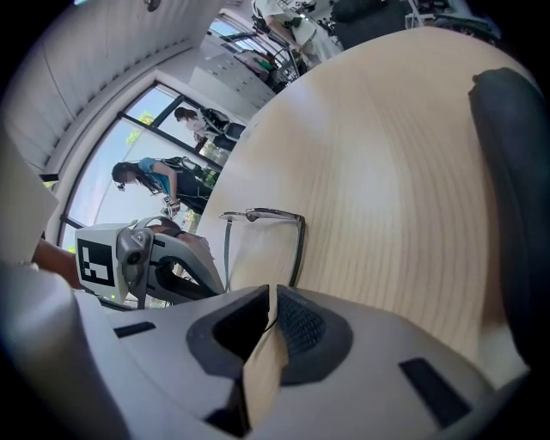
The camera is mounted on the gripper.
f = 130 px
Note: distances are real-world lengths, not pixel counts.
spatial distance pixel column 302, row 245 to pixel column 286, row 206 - 0.059 meters
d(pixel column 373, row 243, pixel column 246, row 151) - 0.452 meters
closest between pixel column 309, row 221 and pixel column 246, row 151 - pixel column 309, row 221
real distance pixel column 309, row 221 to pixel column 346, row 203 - 0.041 meters
